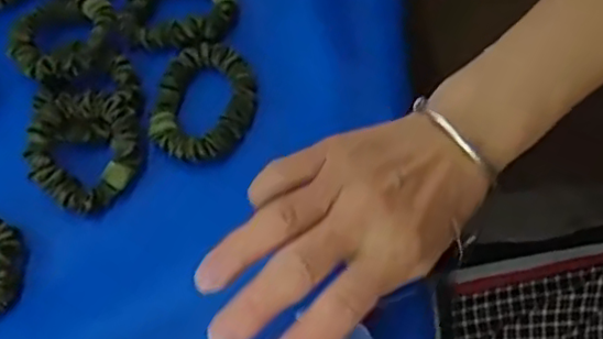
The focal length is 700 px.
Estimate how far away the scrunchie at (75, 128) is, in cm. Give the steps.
Edges: (88, 90), (88, 215)
True span ≈ 6.8 cm
Span in pixels = 215 - 90 = 125 px
Depth = focal length × true span / span in pixels = 700 × 6.8 / 125 = 38.1 cm
